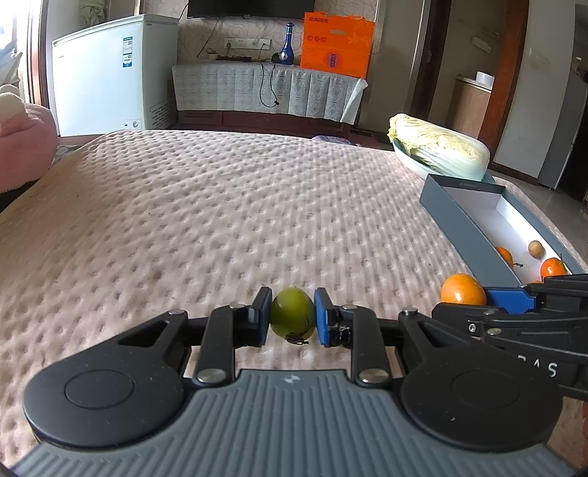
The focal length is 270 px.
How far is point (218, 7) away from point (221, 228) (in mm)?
2060

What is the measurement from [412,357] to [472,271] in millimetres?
223

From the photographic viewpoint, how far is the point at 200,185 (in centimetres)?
31.5

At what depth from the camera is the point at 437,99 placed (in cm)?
286.5

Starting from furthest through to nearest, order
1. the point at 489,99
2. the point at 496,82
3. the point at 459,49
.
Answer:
the point at 459,49 > the point at 489,99 > the point at 496,82

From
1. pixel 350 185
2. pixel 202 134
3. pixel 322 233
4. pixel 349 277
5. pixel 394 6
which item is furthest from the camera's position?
pixel 394 6

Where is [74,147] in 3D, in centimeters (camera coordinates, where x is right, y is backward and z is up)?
(-44.4, -40.8, 16.8)

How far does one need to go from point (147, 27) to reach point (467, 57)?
11.488 ft

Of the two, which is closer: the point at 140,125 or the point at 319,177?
the point at 319,177

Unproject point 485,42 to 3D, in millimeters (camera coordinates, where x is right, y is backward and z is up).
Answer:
(2492, -2226, 2427)

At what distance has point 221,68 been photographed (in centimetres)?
144.9

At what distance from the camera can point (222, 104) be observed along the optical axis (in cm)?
161.0

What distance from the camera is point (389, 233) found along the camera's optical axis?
279 mm

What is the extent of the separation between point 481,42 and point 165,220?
13.240 feet

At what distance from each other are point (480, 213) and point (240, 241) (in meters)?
0.343

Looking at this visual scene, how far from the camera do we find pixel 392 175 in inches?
15.79

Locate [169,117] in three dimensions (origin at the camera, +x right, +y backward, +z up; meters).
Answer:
(-0.908, -1.755, 0.830)

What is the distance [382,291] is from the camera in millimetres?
214

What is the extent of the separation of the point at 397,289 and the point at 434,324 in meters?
0.139

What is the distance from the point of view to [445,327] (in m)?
0.082

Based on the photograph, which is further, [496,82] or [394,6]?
[496,82]

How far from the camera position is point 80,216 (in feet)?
0.782

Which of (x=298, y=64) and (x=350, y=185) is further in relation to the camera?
(x=298, y=64)
